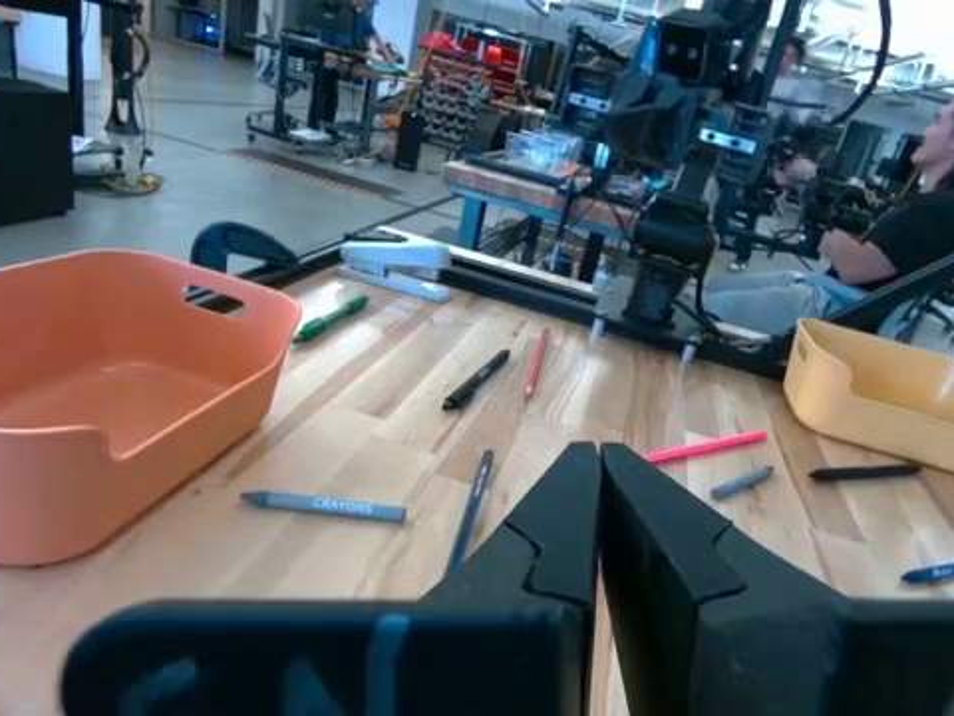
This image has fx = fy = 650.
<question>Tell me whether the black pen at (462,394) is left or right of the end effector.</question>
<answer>Left.</answer>
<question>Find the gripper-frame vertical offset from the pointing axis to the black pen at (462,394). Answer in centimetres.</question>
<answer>Down 14.2 cm.</answer>
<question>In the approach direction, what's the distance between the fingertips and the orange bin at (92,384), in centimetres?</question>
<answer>Approx. 27.4 cm.</answer>
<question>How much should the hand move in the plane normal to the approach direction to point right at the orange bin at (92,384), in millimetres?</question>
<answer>Left 298 mm, down 94 mm.</answer>
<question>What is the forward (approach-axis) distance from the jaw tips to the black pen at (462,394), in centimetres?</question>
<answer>Approx. 37.6 cm.</answer>
